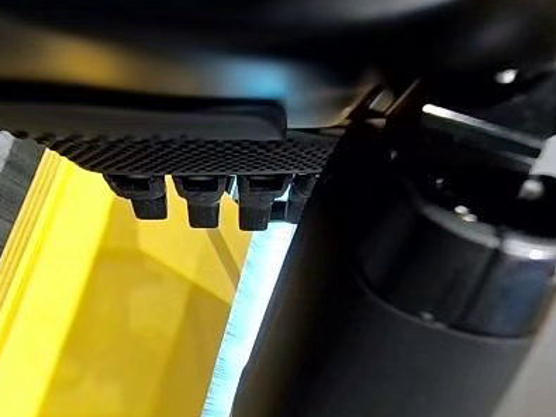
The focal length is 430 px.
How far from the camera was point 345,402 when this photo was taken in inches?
3.00

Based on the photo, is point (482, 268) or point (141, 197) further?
point (141, 197)

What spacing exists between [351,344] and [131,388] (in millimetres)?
680

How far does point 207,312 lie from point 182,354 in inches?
3.94

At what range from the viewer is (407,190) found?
6.4 cm

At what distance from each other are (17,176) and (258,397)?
0.688 metres

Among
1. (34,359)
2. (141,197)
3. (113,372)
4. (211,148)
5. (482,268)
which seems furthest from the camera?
(113,372)

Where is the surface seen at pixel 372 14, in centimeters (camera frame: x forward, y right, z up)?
(5.5, 1.1, 2.3)

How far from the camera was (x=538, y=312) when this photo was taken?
0.068 metres

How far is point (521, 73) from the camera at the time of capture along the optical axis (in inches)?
2.40

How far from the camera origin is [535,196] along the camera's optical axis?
0.066 m

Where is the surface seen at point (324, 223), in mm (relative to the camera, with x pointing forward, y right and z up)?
(74, 8, -3)

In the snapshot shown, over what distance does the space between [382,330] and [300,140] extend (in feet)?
0.132

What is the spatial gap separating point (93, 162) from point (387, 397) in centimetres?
8.0

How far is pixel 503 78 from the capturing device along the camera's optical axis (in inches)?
2.44

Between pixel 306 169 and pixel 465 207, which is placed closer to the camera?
pixel 465 207

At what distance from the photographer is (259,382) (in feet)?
0.293

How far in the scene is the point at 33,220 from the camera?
1.825 feet

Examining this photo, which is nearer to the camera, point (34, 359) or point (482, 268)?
point (482, 268)

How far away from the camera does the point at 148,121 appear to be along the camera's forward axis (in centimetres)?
6.8

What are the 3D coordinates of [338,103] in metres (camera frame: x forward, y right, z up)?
(0.066, 0.009, 0.015)

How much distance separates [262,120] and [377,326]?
3.8 cm

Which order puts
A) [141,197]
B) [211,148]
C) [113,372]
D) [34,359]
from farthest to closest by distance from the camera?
[113,372] → [34,359] → [141,197] → [211,148]
